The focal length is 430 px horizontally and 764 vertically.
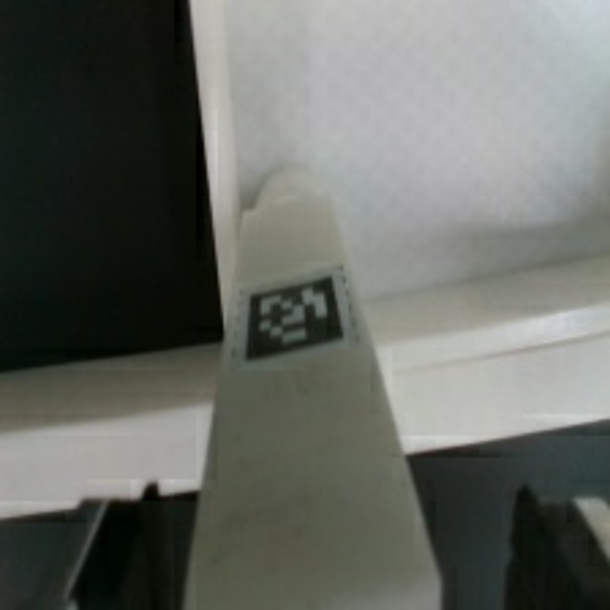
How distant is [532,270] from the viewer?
0.606ft

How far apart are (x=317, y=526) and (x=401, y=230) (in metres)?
0.13

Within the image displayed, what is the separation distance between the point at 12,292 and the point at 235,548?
0.531 feet

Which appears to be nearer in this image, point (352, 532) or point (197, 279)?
point (352, 532)

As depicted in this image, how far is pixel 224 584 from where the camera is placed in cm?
5.8

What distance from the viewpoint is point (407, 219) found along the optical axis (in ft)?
0.59

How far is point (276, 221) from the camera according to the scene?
12.0 centimetres

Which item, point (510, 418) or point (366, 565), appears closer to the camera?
point (366, 565)

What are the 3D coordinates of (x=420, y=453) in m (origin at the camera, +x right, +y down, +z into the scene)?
(0.053, 0.041, 0.203)

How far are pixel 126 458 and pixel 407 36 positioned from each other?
0.14 meters

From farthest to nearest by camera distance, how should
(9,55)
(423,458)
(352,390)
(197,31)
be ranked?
(423,458), (9,55), (197,31), (352,390)

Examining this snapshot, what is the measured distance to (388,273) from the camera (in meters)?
0.18

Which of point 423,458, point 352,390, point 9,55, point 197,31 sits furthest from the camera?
point 423,458

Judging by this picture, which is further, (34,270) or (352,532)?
(34,270)

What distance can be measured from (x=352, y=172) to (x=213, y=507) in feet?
0.40

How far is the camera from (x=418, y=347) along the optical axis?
0.529 feet

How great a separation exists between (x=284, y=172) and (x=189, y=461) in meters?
0.07

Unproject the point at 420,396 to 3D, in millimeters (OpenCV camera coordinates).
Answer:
(43, 21, 165)

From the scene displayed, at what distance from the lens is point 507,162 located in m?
0.18

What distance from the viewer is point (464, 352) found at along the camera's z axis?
16.2cm

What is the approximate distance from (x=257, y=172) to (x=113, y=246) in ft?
0.20

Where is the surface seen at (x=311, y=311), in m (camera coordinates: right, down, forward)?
(0.001, 0.002, 0.102)

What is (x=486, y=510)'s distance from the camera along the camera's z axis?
212mm
